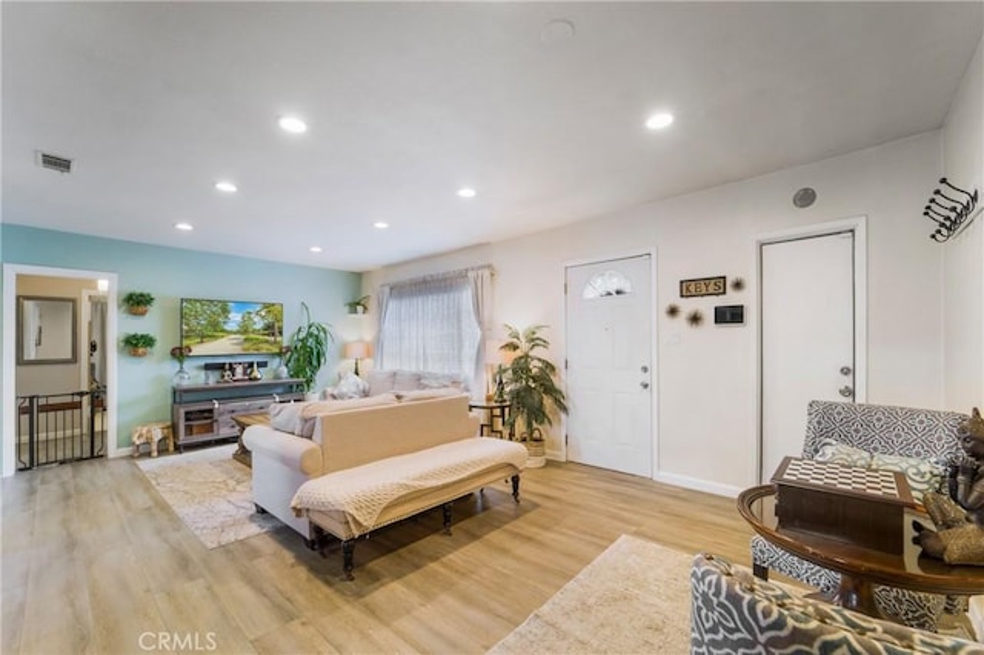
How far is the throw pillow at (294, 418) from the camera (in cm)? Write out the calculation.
Endpoints: (269, 420), (314, 420)
Physical size ≈ 30.8 cm
Apparent size = 314 - 269 = 45 px
Focal length ≈ 420 px
Depth = focal length · physical size / apparent size = 420 · 30.8 / 45 = 287.5 cm
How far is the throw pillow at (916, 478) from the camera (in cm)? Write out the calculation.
Endpoints: (878, 453), (931, 492)
Physical size ≈ 29.0 cm
Apparent size = √((931 - 878)² + (492 - 453)²) = 66 px
Depth = focal length · physical size / apparent size = 420 · 29.0 / 66 = 184.5 cm
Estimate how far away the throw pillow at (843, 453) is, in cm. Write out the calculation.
Endpoints: (818, 448), (872, 457)
Physical size ≈ 26.6 cm
Apparent size = √((872 - 818)² + (457 - 448)²) = 55 px
Depth = focal length · physical size / apparent size = 420 · 26.6 / 55 = 203.1 cm
